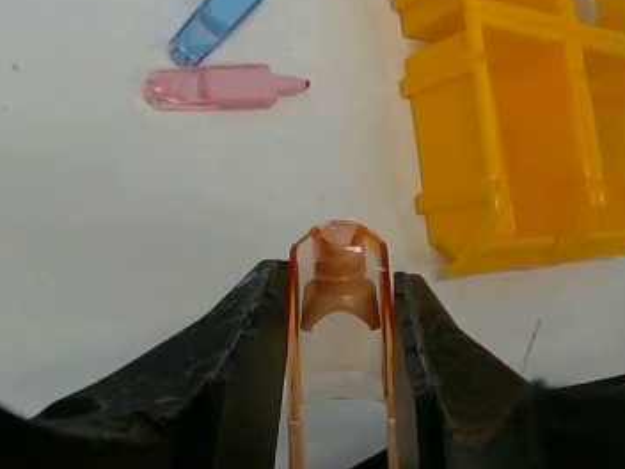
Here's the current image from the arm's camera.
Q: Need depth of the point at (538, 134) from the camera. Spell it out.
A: twenty-one inches
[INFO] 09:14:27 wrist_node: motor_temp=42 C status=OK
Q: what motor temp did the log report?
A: The log reported a motor temp of 42 C.
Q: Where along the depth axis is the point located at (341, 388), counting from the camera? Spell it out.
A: six inches
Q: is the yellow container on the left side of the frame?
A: No, it's at the upper right.
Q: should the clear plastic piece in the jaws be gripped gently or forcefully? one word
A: Gently
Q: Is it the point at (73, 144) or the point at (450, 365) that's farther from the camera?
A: the point at (73, 144)
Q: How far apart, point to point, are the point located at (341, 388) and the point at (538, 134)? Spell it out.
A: eighteen inches
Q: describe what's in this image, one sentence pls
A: A dark gripper holds a clear and orange plastic piece over a white surface, with a pink and a blue translucent item at the upper left and a yellow compartmented container at the upper right.
